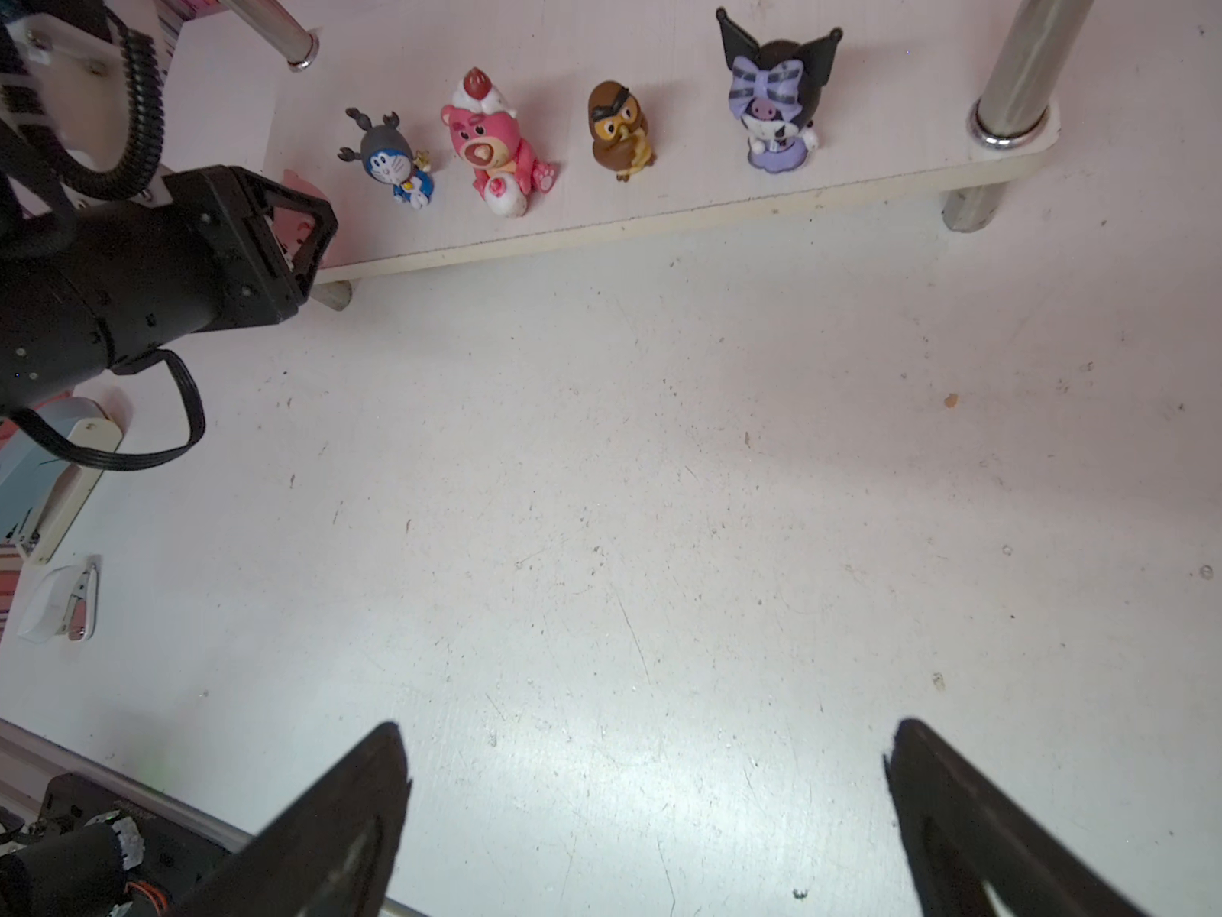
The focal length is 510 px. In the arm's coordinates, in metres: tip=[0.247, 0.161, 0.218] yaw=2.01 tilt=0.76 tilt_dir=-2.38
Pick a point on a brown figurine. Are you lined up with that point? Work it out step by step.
Brown figurine: pixel (616, 116)
Going straight down, the gripper lands at: (752, 647)
Offset right in the image ≈ -0.047 m
Offset up in the image ≈ 0.244 m
Image right, in the arm's axes = (cos(yaw), sin(yaw)) = (cos(2.01), sin(2.01)) = (-0.425, 0.905)
Image up, in the arm's axes = (-sin(yaw), cos(yaw)) = (-0.905, -0.425)
Move = offset right × image right + offset up × image up = -0.047 × (-0.425, 0.905) + 0.244 × (-0.905, -0.425) = (-0.201, -0.146) m
Goal = tip + move = (0.247, 0.161) + (-0.201, -0.146) = (0.046, 0.015) m
Length of the move = √((-0.201)² + (-0.146)²) = 0.248 m
Lined up (within 0.02 m)? 0.248 ≥ 0.02, so no
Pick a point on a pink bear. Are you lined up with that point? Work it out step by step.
Pink bear: pixel (489, 141)
Going straight down, the gripper lands at: (752, 647)
Offset right in the image ≈ -0.118 m
Offset up in the image ≈ 0.244 m
Image right, in the arm's axes = (cos(yaw), sin(yaw)) = (cos(2.01), sin(2.01)) = (-0.425, 0.905)
Image up, in the arm's axes = (-sin(yaw), cos(yaw)) = (-0.905, -0.425)
Move = offset right × image right + offset up × image up = -0.118 × (-0.425, 0.905) + 0.244 × (-0.905, -0.425) = (-0.171, -0.210) m
Goal = tip + move = (0.247, 0.161) + (-0.171, -0.210) = (0.076, -0.049) m
Length of the move = √((-0.171)² + (-0.210)²) = 0.271 m
Lined up (within 0.02 m)? 0.271 ≥ 0.02, so no
